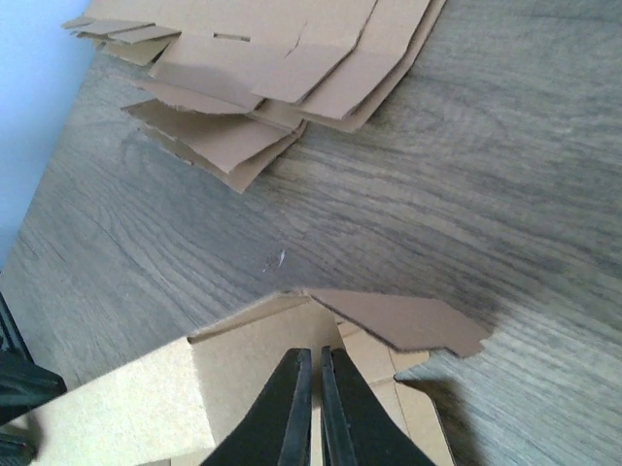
Input: does the point at (68, 256) sit closer to the lens than the point at (473, 243) does
Output: no
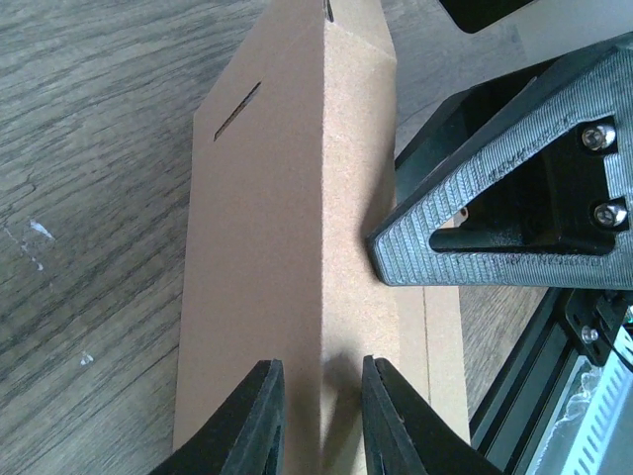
Input: does the point at (388, 119) sit closer to the lens than the point at (516, 449) does
Output: yes
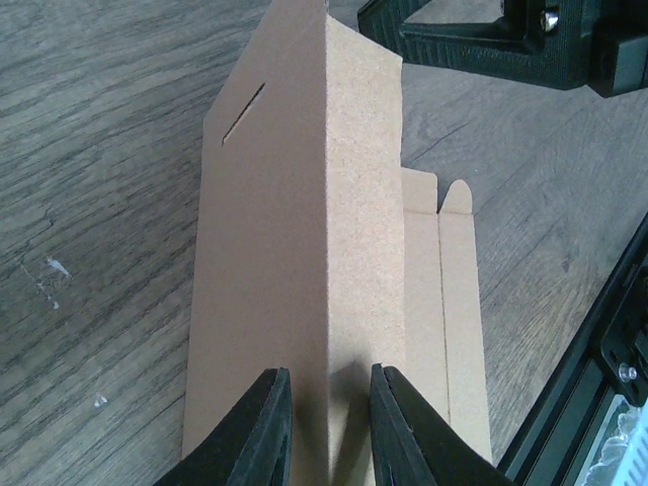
Input: does the point at (441, 408) sit closer to the lens than the point at (161, 338) does
Output: no
